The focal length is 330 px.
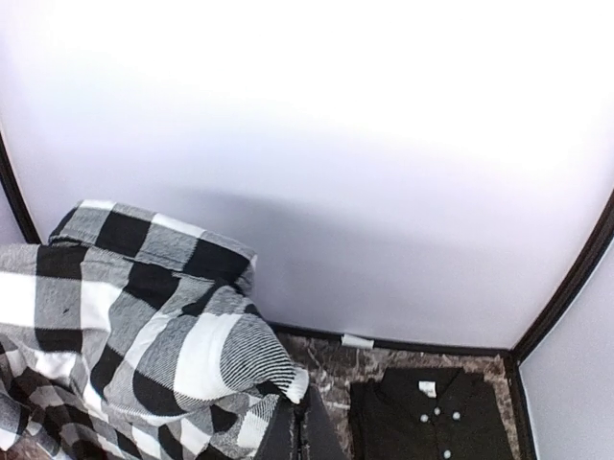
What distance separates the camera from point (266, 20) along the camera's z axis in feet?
1.123

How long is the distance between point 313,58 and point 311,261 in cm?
31.7

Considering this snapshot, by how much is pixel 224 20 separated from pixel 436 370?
0.636 meters

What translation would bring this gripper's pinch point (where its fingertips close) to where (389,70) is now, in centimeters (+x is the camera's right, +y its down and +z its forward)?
(10.9, -24.6, 26.1)

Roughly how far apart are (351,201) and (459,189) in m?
0.158

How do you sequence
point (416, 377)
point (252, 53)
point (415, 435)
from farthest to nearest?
point (416, 377) > point (415, 435) > point (252, 53)

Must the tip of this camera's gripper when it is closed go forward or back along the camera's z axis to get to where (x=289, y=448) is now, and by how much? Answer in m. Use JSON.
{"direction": "back", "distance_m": 0.033}

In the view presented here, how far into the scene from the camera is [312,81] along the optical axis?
38.0 cm

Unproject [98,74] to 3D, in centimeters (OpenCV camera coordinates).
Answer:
(-31.3, -24.5, 40.8)

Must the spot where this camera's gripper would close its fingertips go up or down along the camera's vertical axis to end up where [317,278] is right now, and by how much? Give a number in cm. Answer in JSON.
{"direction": "down", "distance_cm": 3.1}

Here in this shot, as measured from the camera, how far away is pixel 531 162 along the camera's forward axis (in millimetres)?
377

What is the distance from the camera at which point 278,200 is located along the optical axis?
489mm

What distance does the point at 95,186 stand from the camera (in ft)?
1.760

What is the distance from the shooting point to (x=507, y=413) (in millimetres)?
457

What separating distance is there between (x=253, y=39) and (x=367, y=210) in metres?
0.284

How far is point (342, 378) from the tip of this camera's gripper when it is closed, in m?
0.500

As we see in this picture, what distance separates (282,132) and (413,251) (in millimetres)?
271

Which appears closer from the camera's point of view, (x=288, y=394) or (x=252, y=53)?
(x=288, y=394)

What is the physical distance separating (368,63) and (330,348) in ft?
1.591

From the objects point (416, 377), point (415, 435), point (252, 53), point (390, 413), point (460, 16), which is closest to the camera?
point (460, 16)

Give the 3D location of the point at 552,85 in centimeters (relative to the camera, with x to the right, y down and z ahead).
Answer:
(33.1, -18.9, 31.0)

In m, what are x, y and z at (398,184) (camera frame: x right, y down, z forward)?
(0.139, -0.064, 0.440)

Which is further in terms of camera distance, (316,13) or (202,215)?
(202,215)

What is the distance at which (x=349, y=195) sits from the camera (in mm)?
464

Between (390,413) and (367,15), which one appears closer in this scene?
(367,15)

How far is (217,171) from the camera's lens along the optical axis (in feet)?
1.563

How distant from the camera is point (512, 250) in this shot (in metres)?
0.463
